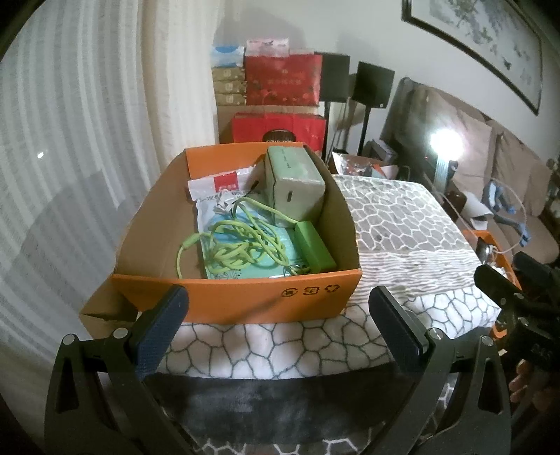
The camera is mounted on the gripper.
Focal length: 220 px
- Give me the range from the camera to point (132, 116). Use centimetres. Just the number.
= 31.6
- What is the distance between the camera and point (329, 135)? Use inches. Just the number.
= 46.2
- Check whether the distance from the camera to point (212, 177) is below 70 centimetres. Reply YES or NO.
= YES
